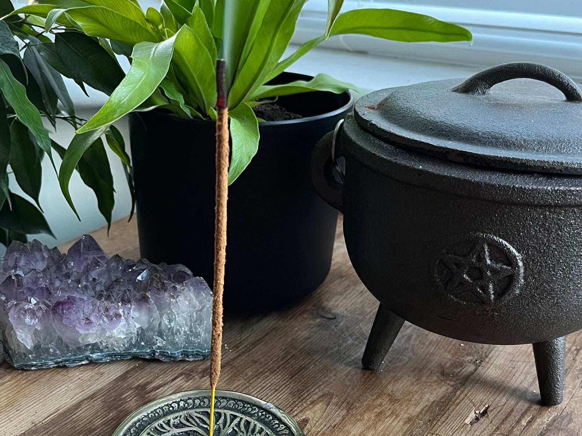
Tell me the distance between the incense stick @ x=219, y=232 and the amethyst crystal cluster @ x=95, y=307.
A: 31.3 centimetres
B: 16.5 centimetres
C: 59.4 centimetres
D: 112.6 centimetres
B
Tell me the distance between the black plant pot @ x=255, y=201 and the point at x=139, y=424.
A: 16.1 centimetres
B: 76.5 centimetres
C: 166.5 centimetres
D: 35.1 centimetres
A
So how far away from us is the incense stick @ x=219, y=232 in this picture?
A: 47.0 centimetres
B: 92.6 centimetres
A
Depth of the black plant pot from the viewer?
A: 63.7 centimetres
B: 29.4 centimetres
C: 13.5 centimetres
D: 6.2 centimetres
A
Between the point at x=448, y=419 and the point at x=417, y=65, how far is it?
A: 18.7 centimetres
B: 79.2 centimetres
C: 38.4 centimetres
C
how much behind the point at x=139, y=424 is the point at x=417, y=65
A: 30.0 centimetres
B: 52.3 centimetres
A
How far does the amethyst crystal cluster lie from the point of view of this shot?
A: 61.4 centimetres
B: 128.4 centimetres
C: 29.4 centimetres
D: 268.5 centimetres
A
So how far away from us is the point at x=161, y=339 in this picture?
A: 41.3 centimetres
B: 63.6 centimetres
B
